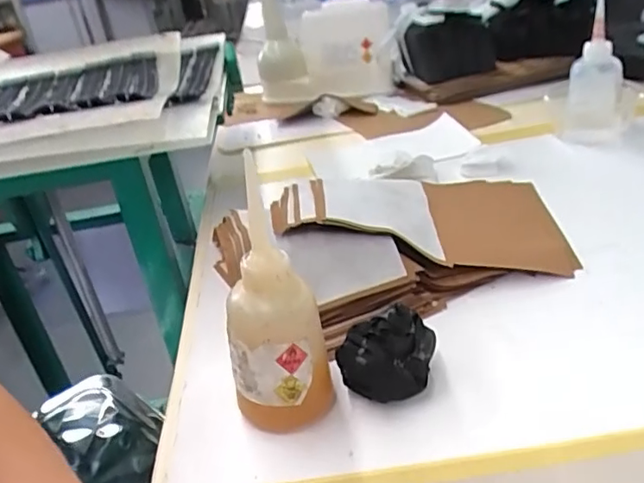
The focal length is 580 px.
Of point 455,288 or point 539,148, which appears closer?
point 455,288

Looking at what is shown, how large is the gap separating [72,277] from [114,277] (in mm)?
262

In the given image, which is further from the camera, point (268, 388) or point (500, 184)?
point (500, 184)

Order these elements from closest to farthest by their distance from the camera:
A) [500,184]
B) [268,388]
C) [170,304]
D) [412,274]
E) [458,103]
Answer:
[268,388], [412,274], [500,184], [170,304], [458,103]

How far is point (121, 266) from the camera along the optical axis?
1.142m

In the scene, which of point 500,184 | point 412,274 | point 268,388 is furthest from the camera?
point 500,184

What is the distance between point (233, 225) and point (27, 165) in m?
0.193

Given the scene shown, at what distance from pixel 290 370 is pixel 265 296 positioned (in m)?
0.050

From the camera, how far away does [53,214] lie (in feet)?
2.746

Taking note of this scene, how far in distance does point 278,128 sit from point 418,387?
66.0 cm

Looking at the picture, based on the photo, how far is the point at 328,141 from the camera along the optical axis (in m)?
0.876

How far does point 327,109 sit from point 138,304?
1.903ft

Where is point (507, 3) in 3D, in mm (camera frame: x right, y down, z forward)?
(311, -401, 981)

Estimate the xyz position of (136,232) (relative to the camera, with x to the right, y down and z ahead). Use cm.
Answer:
(-22.6, -1.1, 71.2)

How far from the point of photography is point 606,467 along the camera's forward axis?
1.080 feet

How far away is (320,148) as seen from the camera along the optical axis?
867 millimetres

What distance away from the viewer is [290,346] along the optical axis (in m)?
0.352

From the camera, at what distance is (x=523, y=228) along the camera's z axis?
2.264 ft

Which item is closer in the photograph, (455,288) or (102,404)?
(455,288)

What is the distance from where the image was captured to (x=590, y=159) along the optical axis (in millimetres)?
724

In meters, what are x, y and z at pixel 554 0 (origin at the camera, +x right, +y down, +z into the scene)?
(0.389, -0.403, 0.975)

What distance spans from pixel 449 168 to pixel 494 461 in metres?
0.465

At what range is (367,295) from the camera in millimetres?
469
